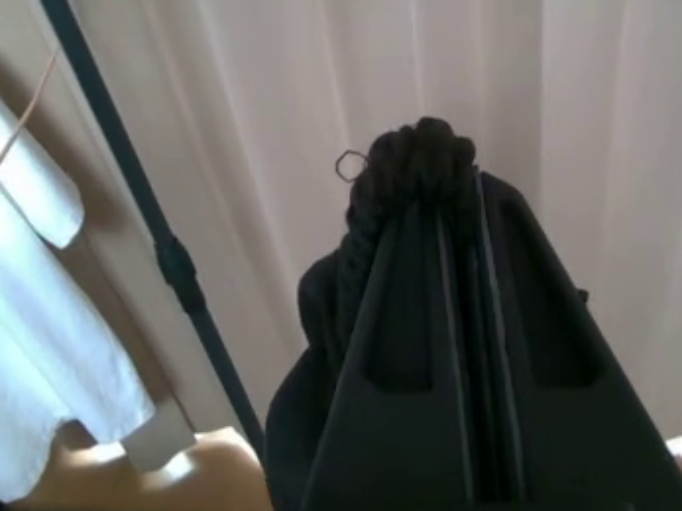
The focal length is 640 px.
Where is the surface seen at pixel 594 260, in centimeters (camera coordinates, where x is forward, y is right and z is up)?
(94.1, 38.6, -0.8)

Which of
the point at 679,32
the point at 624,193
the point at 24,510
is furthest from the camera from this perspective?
the point at 24,510

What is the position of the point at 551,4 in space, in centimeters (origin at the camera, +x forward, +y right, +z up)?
(66.8, 23.1, 27.5)

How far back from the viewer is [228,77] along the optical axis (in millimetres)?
783

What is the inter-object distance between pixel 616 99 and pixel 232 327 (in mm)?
743

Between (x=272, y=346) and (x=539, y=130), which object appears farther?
(x=272, y=346)

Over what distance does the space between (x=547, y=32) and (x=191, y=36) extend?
1.394 feet

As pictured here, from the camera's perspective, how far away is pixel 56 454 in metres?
1.556

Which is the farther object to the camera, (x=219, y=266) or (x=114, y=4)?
(x=219, y=266)

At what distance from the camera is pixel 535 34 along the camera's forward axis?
70.1 cm

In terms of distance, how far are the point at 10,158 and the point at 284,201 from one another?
34.4cm

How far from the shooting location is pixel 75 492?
1474 millimetres

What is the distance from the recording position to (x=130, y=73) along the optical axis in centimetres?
84.1

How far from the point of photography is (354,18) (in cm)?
74.8

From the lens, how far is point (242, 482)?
4.670ft

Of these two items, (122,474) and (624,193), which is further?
(122,474)

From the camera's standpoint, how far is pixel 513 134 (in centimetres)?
80.7

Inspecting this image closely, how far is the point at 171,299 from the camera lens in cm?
116.4

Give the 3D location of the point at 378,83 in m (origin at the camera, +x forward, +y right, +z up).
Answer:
(0.794, 0.048, 0.216)

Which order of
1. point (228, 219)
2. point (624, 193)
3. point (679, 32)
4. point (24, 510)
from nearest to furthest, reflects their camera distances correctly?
point (679, 32), point (624, 193), point (228, 219), point (24, 510)

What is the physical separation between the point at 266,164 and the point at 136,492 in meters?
0.913

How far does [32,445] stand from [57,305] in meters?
0.273

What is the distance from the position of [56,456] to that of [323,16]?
49.10 inches
